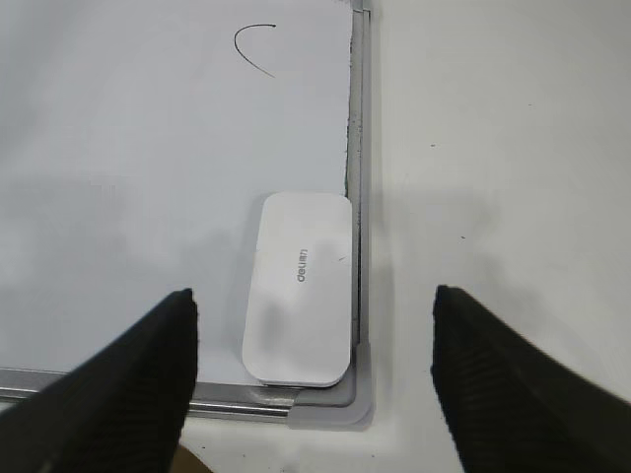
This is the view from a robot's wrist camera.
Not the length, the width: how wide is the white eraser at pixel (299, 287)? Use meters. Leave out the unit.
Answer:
0.061
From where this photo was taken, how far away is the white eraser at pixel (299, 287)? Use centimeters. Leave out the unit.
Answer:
29.1
